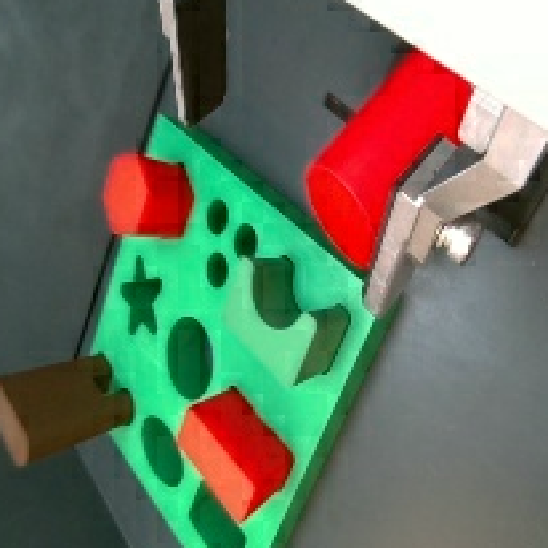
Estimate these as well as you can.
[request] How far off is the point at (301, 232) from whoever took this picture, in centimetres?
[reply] Looks like 29.3 centimetres.
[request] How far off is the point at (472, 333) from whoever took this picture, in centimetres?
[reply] Looks like 28.5 centimetres.
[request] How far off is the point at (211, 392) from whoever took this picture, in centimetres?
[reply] Looks like 33.5 centimetres.
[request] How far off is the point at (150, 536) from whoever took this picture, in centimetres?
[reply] Looks like 44.4 centimetres.
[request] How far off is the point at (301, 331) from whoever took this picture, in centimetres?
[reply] Looks like 23.8 centimetres.
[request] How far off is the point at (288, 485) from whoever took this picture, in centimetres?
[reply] Looks like 30.2 centimetres.
